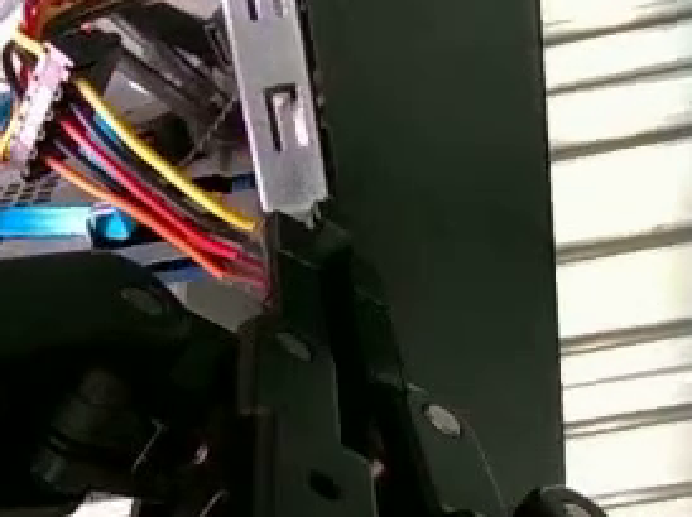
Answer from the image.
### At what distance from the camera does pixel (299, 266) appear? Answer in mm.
~144 millimetres

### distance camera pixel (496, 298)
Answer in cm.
~18.3 centimetres

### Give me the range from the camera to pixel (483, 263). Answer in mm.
~179 millimetres

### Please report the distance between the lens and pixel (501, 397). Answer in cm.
~19.2 centimetres

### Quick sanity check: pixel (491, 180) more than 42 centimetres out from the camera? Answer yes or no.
no

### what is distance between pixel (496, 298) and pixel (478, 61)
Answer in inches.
~1.7 inches

